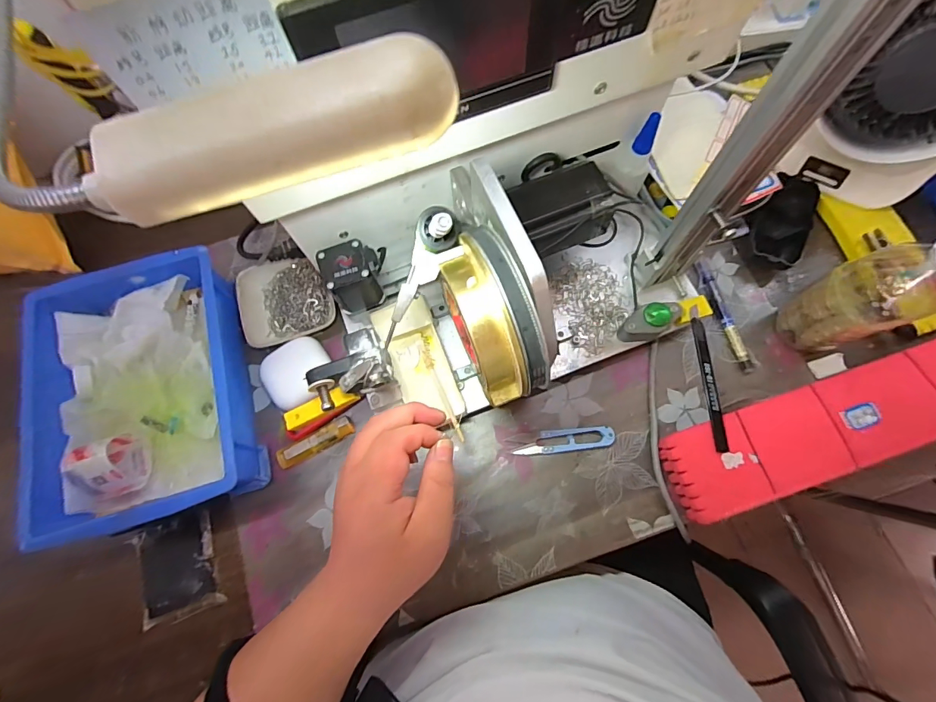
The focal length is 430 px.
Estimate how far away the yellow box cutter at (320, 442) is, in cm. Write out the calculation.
Edge pixels: (278, 464), (352, 422)
Real span across the view ≈ 8.4 cm
Apparent span = √((352 - 278)² + (464 - 422)²) = 85 px
Distance from the camera = focal length × real span / apparent span = 430 × 8.4 / 85 = 42.5 cm
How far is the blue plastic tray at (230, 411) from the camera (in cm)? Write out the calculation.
Edge pixels: (94, 271), (148, 523)
Real span across the view ≈ 25.1 cm
Apparent span = √((148 - 94)² + (523 - 271)²) = 258 px
Distance from the camera = focal length × real span / apparent span = 430 × 25.1 / 258 = 41.8 cm
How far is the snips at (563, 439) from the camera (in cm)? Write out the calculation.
Edge pixels: (513, 450), (615, 441)
Real span across the view ≈ 10.0 cm
Apparent span = √((615 - 513)² + (450 - 441)²) = 102 px
Distance from the camera = focal length × real span / apparent span = 430 × 10.0 / 102 = 42.2 cm
